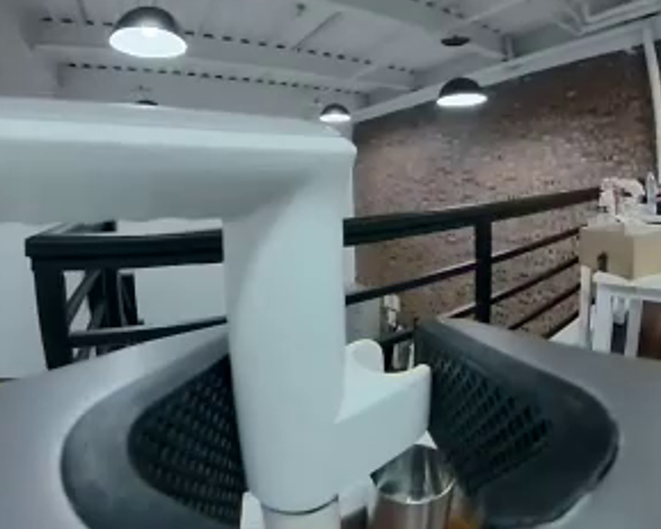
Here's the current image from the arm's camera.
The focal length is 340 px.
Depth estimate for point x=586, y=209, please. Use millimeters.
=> About 3502 millimeters
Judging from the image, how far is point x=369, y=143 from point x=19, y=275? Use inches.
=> About 243.3 inches
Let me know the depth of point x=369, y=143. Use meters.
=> About 6.751 meters
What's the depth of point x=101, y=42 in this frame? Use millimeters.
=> About 3046 millimeters
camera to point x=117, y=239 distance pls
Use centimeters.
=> About 72.5 centimeters
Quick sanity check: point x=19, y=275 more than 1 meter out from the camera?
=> Yes
